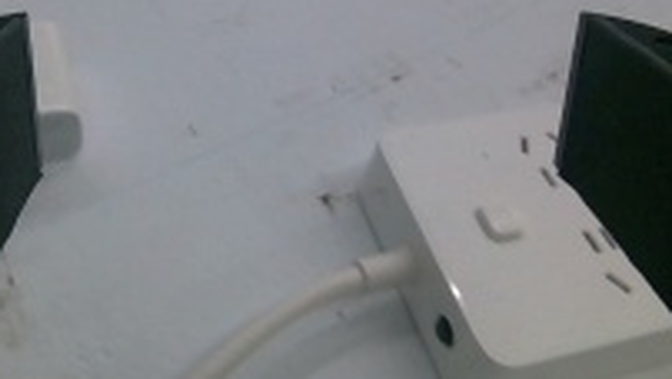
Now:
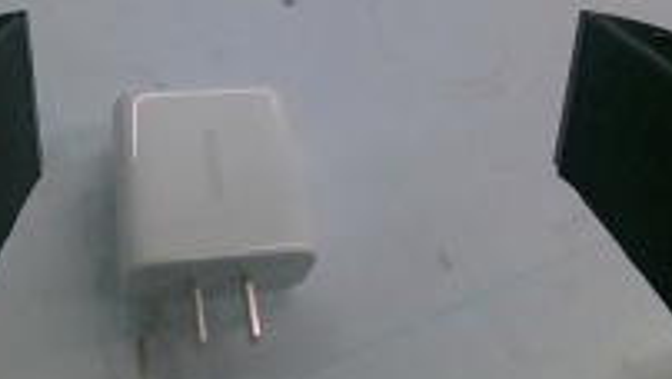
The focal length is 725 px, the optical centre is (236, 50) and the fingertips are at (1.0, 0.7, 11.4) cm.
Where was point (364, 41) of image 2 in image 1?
[138, 4]
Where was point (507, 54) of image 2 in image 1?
[248, 1]
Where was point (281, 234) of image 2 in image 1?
[50, 102]
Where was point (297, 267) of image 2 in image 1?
[69, 130]
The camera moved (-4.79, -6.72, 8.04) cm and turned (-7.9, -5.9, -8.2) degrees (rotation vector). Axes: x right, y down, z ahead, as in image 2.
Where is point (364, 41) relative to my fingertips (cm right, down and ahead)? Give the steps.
Match in image 1: (138, 4)
Lens distortion: small
Corrected for the turn = (138, 4) rotated by (7.9, 5.9, 8.2) degrees = (227, -105)
Shift in y = -105 - 41 = -146 px
Pixels from centre = -105 - 50 = -155 px
Depth = (focal length * move down - pixels from centre * move ahead) / shift = (725 * (-6.72) - (-155) * 8.04) / (-146) = (-4872 - (-1246.2)) / (-146) = -3625.8 / (-146) = 24.8 cm
Right of the camera = (x - centre x) * depth / focal length = (364 - 236) * 24.8 / 725 = 4.4 cm
Down from the camera = (y - centre y) * depth / focal length = (41 - 50) * 24.8 / 725 = -0.3 cm
From the fingertips = (right, down, depth) - fingertips = (4.4, -0.3, 24.8) - (1.0, 0.7, 11.4) = (3.4, -1.0, 13.4) cm
Between the fingers? no
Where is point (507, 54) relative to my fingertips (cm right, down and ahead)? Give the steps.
Match in image 1: (248, 1)
Lens distortion: small
Corrected for the turn = (248, 1) rotated by (7.9, 5.9, 8.2) degrees = (338, -94)
Shift in x = 338 - 507 = -169 px
Pixels from centre = 338 - 236 = 102 px
Depth = (focal length * move right - pixels from centre * move ahead) / shift = (725 * (-4.79) - 102 * 8.04) / (-169) = (-3472.75 - 820.08) / (-169) = -4292.83 / (-169) = 25.4 cm
Right of the camera = (x - centre x) * depth / focal length = (507 - 236) * 25.4 / 725 = 9.5 cm
Down from the camera = (y - centre y) * depth / focal length = (54 - 50) * 25.4 / 725 = 0.1 cm
From the fingertips = (right, down, depth) - fingertips = (9.5, 0.1, 25.4) - (1.0, 0.7, 11.4) = (8.5, -0.6, 14.0) cm
Between the fingers? no
